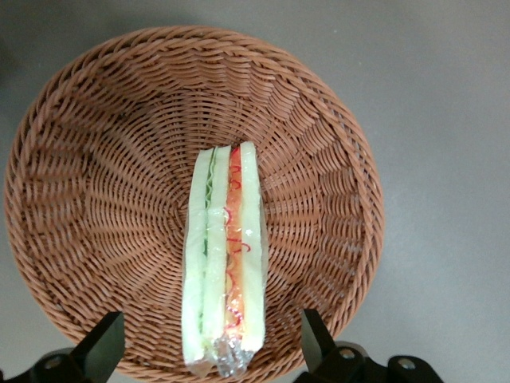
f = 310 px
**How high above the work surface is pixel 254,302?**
11.6 cm

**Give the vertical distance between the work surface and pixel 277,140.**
1.7 cm

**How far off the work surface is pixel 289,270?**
1.7 cm

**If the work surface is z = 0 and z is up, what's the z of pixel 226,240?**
9.4 cm

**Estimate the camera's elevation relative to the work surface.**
28.1 cm

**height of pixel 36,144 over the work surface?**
5.5 cm

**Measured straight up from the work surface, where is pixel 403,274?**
0.0 cm

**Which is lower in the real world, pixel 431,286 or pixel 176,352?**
pixel 431,286

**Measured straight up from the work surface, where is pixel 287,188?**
1.9 cm

